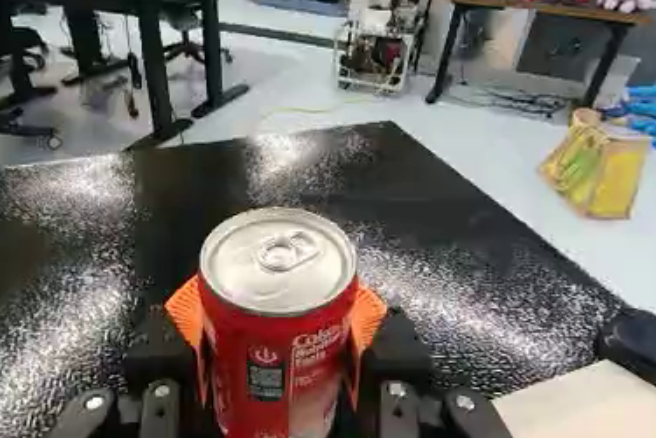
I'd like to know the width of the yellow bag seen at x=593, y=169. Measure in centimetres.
roughly 37.5 cm

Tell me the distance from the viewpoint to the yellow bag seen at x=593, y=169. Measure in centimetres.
roughly 174.5 cm

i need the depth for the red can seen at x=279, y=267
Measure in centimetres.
roughly 14.7 cm

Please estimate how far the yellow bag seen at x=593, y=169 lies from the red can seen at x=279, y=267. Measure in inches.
roughly 82.6 in

